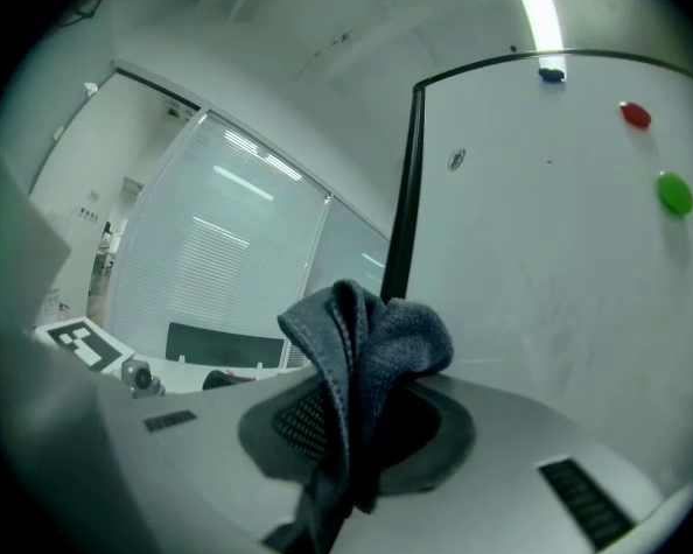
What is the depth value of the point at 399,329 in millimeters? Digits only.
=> 78
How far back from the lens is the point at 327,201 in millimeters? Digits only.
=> 1608
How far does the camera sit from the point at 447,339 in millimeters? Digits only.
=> 74
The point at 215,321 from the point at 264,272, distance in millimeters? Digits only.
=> 483
